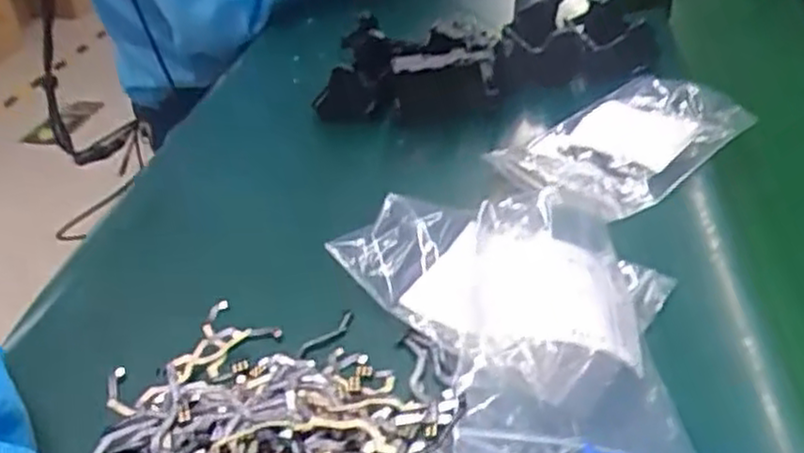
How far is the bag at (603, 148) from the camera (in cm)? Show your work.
Endpoints: (485, 157), (755, 117)
Real span: about 17.1 cm
Span in the image = sqrt((755 - 485)^2 + (157 - 117)^2) = 273 px
Focal length: about 750 px
Depth = focal length * real span / span in the image = 750 * 17.1 / 273 = 47.0 cm
